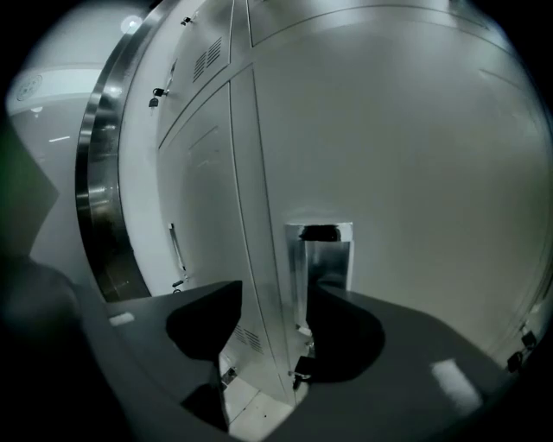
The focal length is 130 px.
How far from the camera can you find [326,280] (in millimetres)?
97
